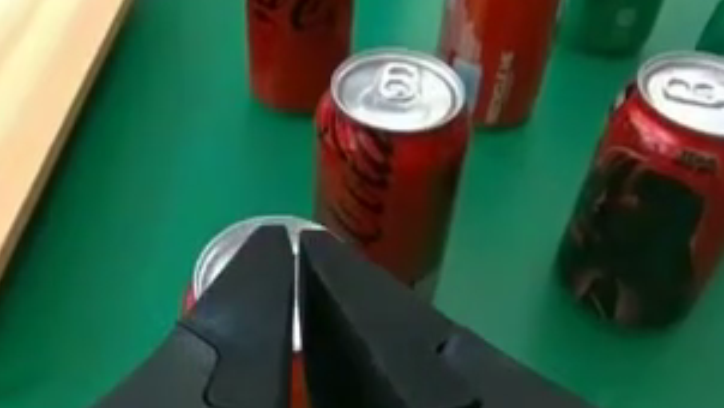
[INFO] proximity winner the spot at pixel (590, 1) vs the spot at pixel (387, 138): The spot at pixel (387, 138)
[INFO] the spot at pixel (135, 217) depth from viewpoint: 42.4 centimetres
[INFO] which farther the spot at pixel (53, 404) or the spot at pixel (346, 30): The spot at pixel (346, 30)
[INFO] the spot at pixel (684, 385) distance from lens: 38.8 centimetres
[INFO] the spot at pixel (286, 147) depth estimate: 47.3 centimetres
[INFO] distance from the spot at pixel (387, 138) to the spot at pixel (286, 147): 17.4 centimetres
